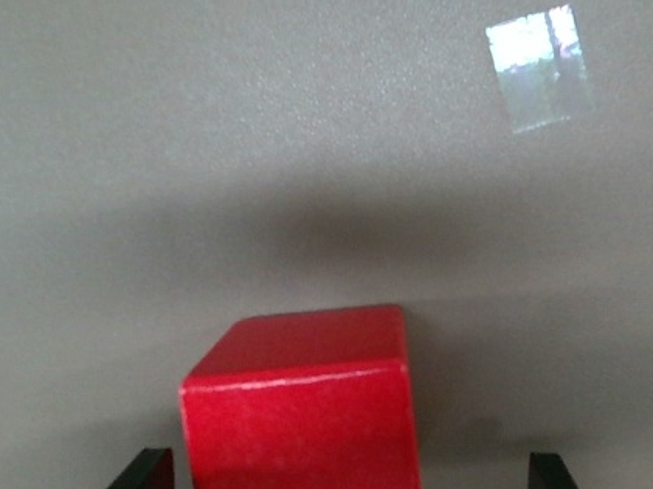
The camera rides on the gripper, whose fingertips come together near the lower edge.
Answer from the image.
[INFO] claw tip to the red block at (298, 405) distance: 4.7 centimeters
